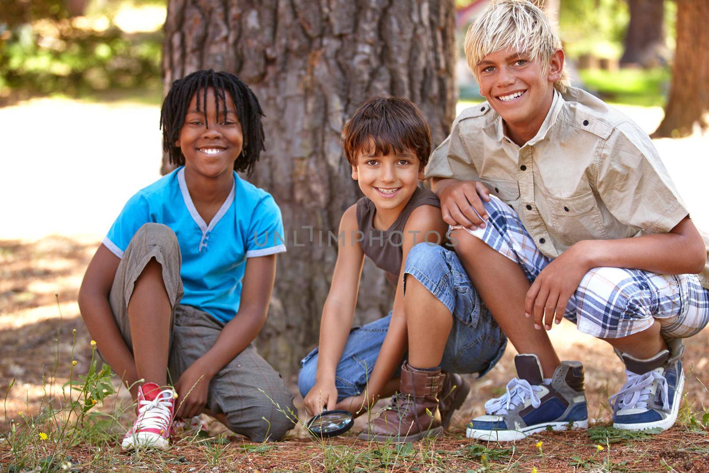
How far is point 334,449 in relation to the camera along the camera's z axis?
417cm

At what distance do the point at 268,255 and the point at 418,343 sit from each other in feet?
2.93

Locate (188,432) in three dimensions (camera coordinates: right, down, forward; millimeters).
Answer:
(-566, 670, 4664)

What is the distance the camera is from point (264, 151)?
6.47 metres

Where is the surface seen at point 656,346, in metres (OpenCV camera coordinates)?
(1.01, 0.37, 4.59)

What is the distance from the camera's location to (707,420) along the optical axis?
14.8ft

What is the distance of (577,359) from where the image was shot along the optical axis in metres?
7.38

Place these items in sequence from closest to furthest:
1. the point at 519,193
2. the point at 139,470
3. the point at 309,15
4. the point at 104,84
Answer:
1. the point at 139,470
2. the point at 519,193
3. the point at 309,15
4. the point at 104,84

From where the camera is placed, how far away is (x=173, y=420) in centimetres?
461

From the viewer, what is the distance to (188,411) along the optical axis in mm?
4828

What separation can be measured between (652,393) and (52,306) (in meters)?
5.02

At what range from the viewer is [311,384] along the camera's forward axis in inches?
200

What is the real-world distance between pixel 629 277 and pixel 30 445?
6.28 ft

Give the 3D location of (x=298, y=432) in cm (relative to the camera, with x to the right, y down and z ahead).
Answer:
(-22, 78, 543)

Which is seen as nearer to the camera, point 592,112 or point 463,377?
point 592,112

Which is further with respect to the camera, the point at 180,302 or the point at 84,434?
the point at 180,302

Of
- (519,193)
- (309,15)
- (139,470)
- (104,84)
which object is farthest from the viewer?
(104,84)

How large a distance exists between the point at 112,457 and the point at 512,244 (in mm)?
1610

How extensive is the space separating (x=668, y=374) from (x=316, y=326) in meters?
2.32

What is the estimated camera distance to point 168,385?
16.0ft

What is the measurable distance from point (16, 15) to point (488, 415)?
2103 centimetres

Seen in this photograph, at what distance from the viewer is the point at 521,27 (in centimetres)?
452

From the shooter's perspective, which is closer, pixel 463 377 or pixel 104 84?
pixel 463 377
